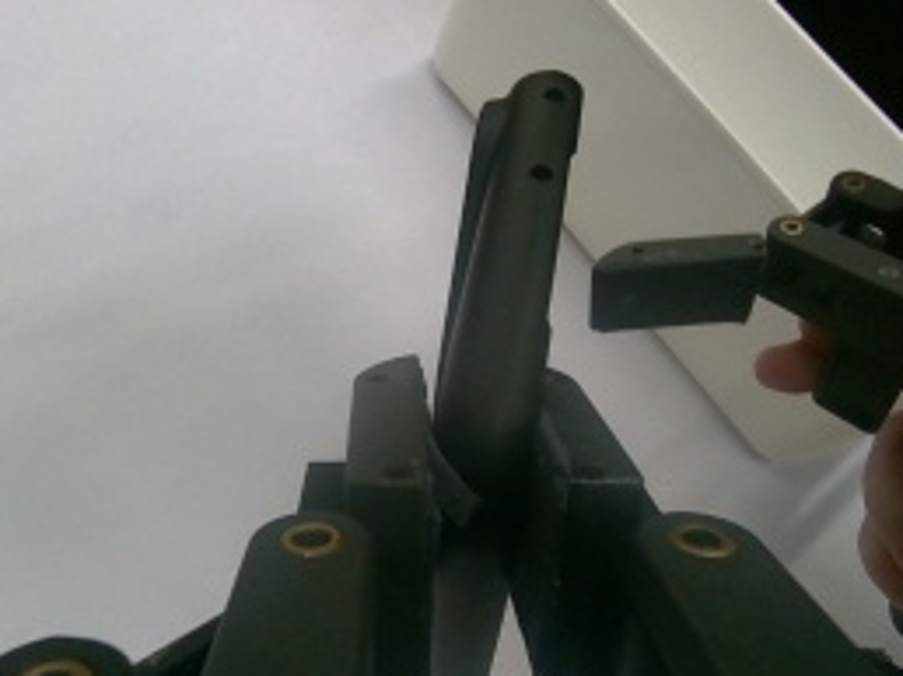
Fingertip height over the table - 15.7 centimeters
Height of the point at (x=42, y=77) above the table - 0.0 centimeters
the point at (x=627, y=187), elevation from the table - 4.6 centimeters
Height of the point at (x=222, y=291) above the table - 0.0 centimeters
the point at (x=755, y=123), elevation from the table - 5.7 centimeters
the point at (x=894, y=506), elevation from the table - 11.9 centimeters
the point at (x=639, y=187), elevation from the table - 5.0 centimeters
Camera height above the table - 25.0 centimeters
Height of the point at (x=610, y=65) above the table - 7.8 centimeters
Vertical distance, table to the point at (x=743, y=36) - 7.9 centimeters
